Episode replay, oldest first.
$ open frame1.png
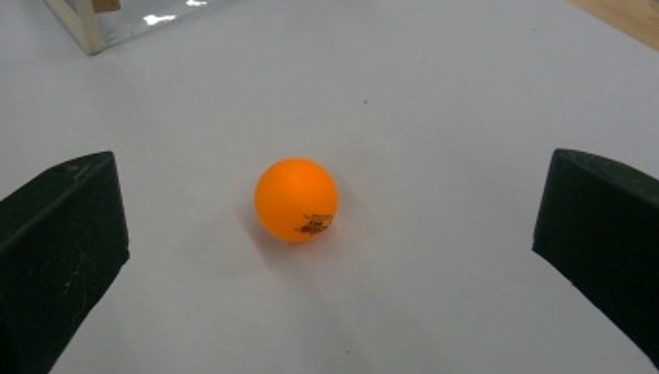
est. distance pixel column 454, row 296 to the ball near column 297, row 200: 9 centimetres
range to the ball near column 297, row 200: 19 centimetres
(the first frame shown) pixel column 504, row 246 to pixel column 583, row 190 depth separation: 14 centimetres
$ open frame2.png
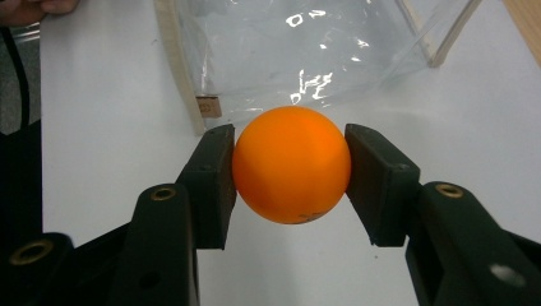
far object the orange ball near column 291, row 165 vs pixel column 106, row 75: pixel column 106, row 75
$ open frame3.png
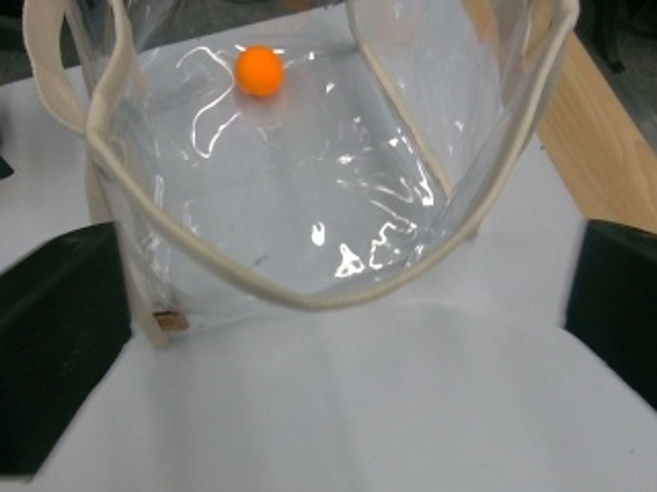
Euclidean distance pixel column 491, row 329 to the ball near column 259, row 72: 27 centimetres
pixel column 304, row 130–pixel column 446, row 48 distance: 15 centimetres
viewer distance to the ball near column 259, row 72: 36 centimetres
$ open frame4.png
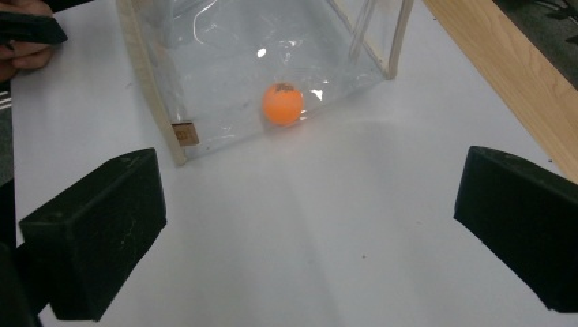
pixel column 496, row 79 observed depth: 34 centimetres
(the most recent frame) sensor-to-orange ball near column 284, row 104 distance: 28 centimetres
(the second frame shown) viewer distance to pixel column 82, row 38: 31 centimetres
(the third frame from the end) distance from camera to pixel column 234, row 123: 27 centimetres
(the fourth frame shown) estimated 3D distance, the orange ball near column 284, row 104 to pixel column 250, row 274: 16 centimetres
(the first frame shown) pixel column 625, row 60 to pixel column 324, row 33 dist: 21 centimetres
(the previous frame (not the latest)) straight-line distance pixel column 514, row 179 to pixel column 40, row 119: 40 centimetres
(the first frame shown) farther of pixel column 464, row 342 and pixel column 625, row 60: pixel column 625, row 60
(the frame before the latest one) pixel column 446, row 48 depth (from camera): 40 centimetres
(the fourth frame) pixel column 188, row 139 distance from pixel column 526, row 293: 31 centimetres
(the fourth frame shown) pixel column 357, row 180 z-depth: 28 centimetres
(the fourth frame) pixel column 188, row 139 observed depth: 27 centimetres
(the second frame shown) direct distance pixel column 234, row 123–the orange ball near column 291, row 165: 19 centimetres
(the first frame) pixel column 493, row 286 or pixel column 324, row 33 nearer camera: pixel column 493, row 286
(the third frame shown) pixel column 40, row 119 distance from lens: 38 centimetres
